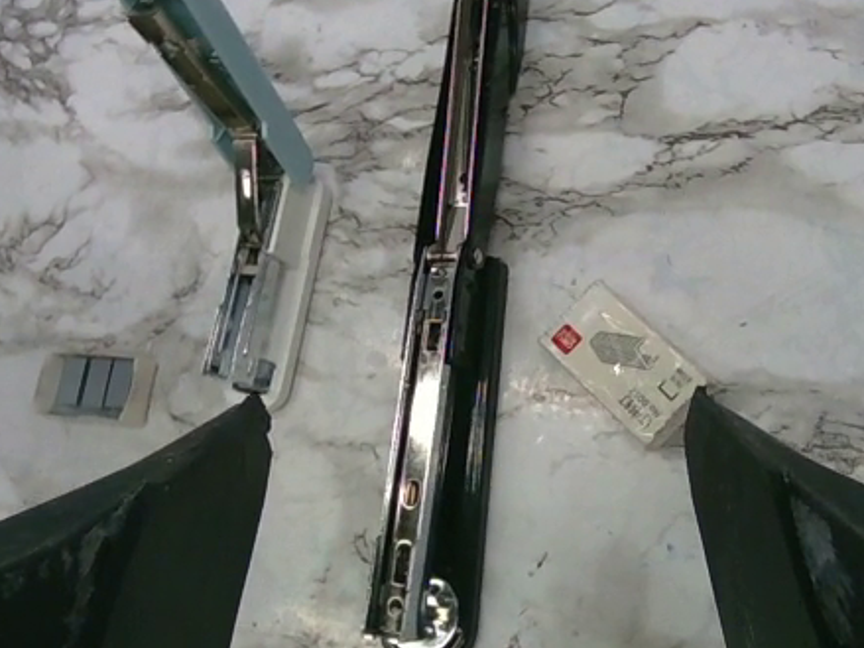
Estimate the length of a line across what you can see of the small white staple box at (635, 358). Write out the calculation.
Real size ≈ 2.9 cm
Edges: (598, 397), (659, 335)
Size in pixels = sqrt((659 - 598)^2 + (397 - 335)^2) = 87 px
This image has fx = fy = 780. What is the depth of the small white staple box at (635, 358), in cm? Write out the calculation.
Depth = focal length * real size / size in pixels = 780 * 2.9 / 87 = 26.0 cm
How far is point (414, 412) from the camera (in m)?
0.273
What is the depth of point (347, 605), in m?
0.291
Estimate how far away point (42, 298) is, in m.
0.391
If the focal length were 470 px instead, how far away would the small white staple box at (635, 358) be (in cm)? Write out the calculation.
Depth = focal length * real size / size in pixels = 470 * 2.9 / 87 = 15.7 cm
